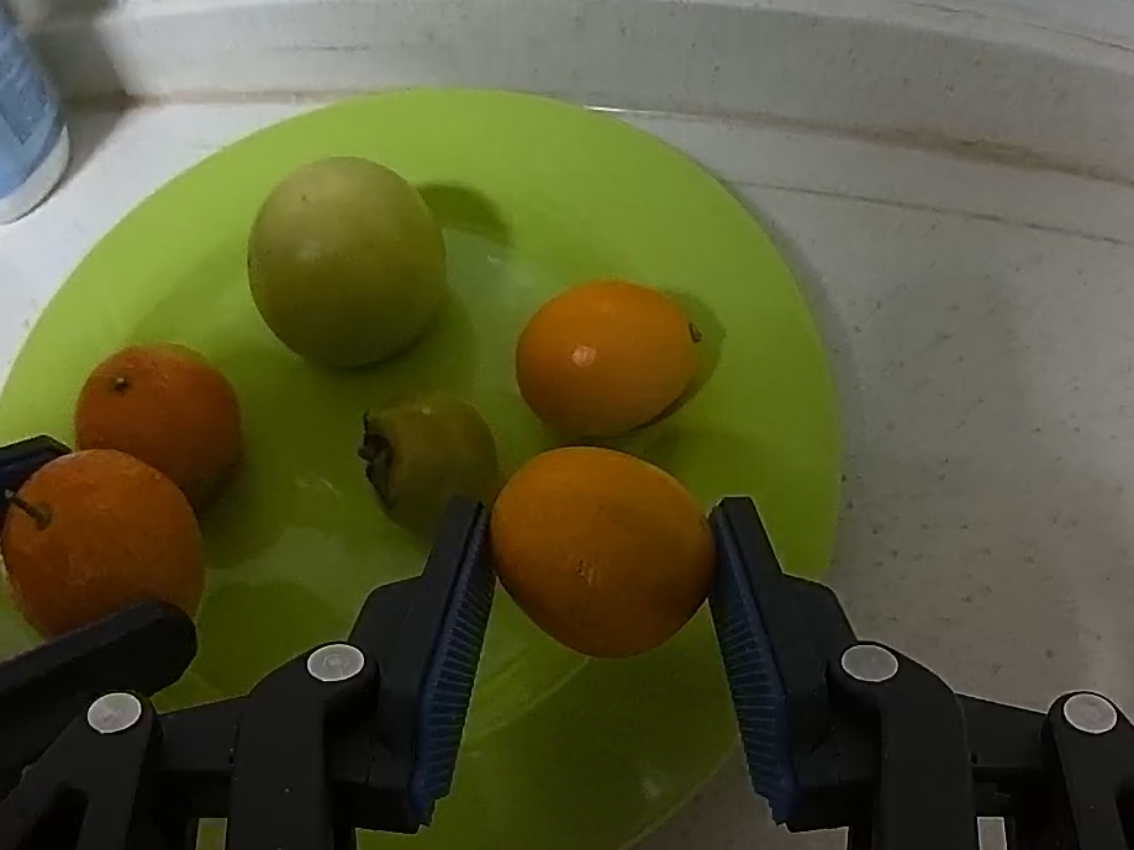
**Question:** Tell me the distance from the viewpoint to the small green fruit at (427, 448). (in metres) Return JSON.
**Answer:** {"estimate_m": 0.145}

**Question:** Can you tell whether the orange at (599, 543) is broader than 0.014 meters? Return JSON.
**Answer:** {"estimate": true}

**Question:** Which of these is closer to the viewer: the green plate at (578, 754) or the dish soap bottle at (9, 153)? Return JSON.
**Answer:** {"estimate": "green plate"}

